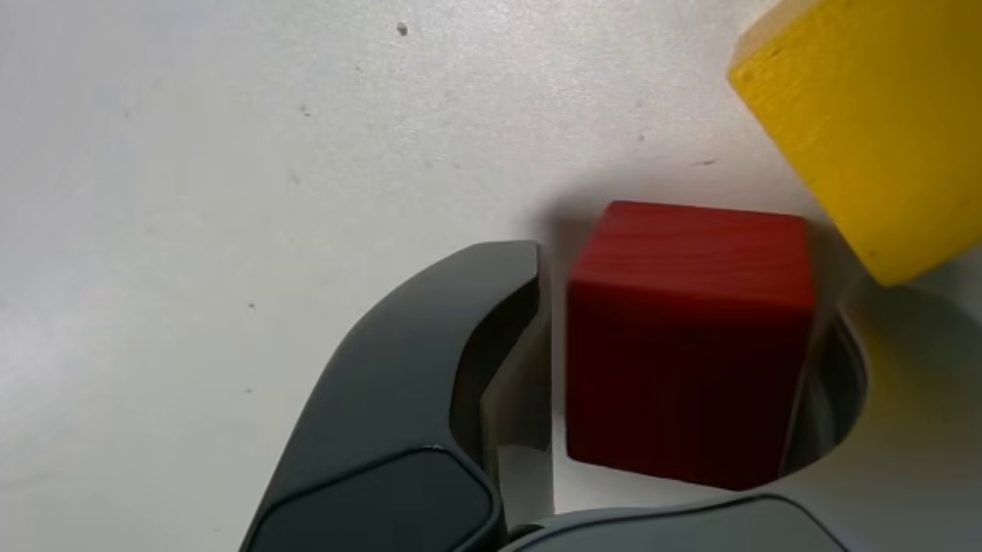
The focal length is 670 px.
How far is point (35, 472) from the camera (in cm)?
28.1
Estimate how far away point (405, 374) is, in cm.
8.8
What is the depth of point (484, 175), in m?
0.148
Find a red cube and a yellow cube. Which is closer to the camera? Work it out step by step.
Red cube: pixel (686, 376), depth ≈ 11.1 cm
Yellow cube: pixel (943, 93), depth ≈ 7.9 cm
Depths: 7.9 < 11.1
Closer to the camera: yellow cube
